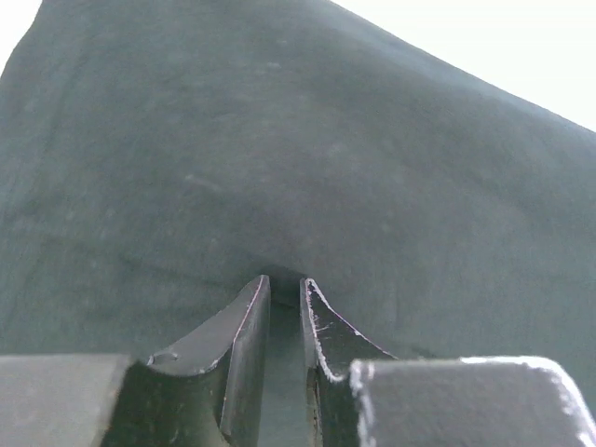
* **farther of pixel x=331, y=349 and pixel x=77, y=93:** Pixel x=77, y=93
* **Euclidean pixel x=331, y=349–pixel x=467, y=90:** 13.0cm
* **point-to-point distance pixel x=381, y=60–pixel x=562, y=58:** 7.6cm
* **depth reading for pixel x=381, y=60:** 14.6cm
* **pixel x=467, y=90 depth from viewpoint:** 15.4cm
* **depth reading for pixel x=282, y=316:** 15.1cm
